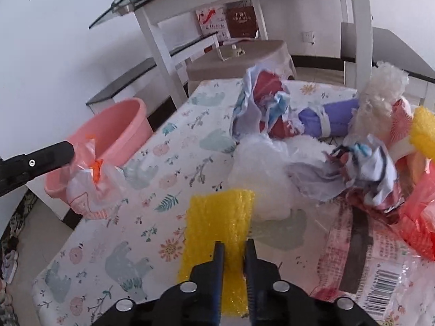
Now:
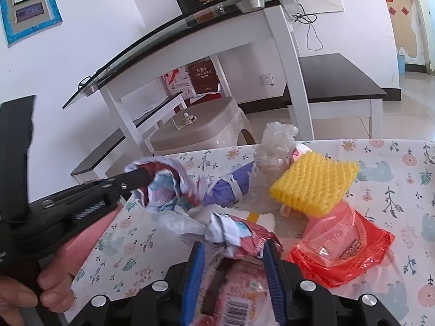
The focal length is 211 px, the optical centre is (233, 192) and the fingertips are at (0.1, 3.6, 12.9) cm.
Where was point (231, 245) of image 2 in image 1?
[385, 189]
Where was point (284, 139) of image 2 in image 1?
[398, 85]
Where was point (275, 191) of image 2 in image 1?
[420, 134]
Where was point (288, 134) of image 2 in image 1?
[402, 82]
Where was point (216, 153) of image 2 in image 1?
[288, 85]
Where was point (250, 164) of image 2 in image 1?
[349, 102]
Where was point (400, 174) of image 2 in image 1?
out of view
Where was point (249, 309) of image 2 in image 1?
[399, 280]
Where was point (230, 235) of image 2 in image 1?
[388, 174]
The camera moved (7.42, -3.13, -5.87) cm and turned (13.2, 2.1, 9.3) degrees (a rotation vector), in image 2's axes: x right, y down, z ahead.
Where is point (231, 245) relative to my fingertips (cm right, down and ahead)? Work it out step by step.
In image 1: (385, 189)
Lens distortion: too large to triangulate
Depth by eye ≈ 14.4 cm
Right of the camera = (x - centre x) × depth / focal length = (231 - 233) × 14.4 / 211 = -0.1 cm
Down from the camera = (y - centre y) × depth / focal length = (245 - 192) × 14.4 / 211 = 3.6 cm
Offset = (right, down, depth) - fingertips = (-0.1, 3.6, 14.4) - (0.1, 3.6, 12.9) = (-0.2, 0.0, 1.5) cm
Between the fingers? maybe
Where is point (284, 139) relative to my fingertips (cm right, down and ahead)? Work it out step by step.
In image 1: (398, 85)
Lens distortion: too large to triangulate
Depth by eye ≈ 21.3 cm
Right of the camera ≈ 5.4 cm
Down from the camera ≈ -5.6 cm
Offset = (right, down, depth) - fingertips = (5.4, -5.6, 21.3) - (0.1, 3.6, 12.9) = (5.3, -9.2, 8.4) cm
Between the fingers? no
